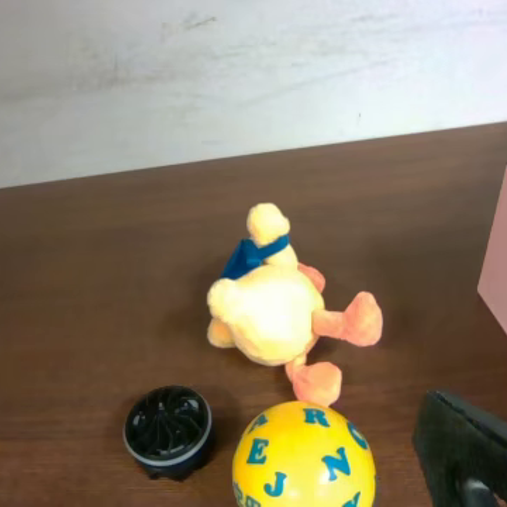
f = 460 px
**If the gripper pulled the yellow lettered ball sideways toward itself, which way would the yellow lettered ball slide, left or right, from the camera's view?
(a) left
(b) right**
(a) left

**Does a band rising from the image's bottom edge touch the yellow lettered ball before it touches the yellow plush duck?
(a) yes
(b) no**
(a) yes

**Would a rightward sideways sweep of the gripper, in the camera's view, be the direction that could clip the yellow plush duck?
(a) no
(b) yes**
(b) yes

